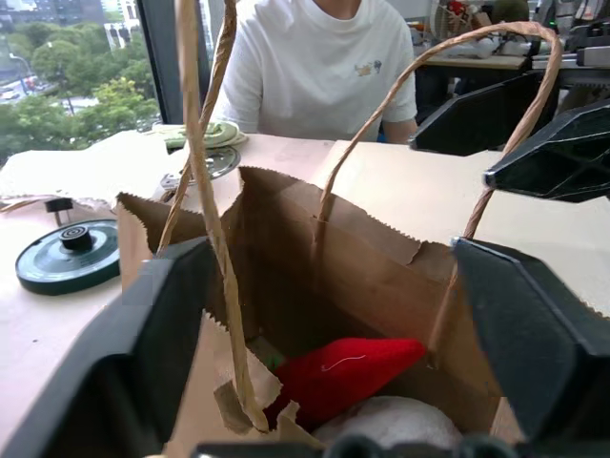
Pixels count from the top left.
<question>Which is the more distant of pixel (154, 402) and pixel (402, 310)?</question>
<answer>pixel (402, 310)</answer>
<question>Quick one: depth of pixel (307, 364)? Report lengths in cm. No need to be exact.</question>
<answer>about 19 cm</answer>
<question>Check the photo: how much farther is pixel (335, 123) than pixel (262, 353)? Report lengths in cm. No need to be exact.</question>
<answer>about 59 cm</answer>
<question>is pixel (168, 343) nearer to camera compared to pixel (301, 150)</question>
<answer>yes</answer>
